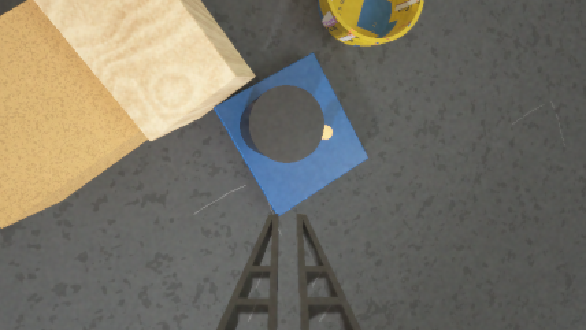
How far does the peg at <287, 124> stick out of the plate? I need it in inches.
2.0 in.
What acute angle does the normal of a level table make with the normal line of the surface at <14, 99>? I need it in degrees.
0°.
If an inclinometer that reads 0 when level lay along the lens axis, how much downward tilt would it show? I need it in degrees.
74°.
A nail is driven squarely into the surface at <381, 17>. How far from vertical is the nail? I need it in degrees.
1°.
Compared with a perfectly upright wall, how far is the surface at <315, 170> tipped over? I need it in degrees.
90°.
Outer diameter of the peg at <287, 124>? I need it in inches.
1.5 in.
